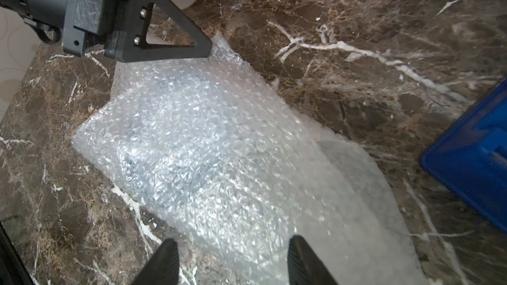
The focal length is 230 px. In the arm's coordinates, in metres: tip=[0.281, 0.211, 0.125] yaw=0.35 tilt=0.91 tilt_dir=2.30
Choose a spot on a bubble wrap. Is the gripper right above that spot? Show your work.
Bubble wrap: pixel (196, 138)
Going straight down, the gripper lands at: (271, 237)
Offset right in the picture ≈ -0.053 m
Offset up in the picture ≈ 0.063 m
Picture right, in the arm's axes = (cos(yaw), sin(yaw)) = (cos(0.35), sin(0.35)) = (0.939, 0.343)
Picture up, in the arm's axes = (-sin(yaw), cos(yaw)) = (-0.343, 0.939)
Move = offset right · picture right + offset up · picture up = -0.053 · (0.939, 0.343) + 0.063 · (-0.343, 0.939) = (-0.071, 0.041) m
New position = tip + move = (0.281, 0.211) + (-0.071, 0.041) = (0.210, 0.252) m
Distance to move = √((-0.071)² + 0.041²) = 0.082 m
Lined up (within 0.02 m)? 0.082 ≥ 0.02, so no
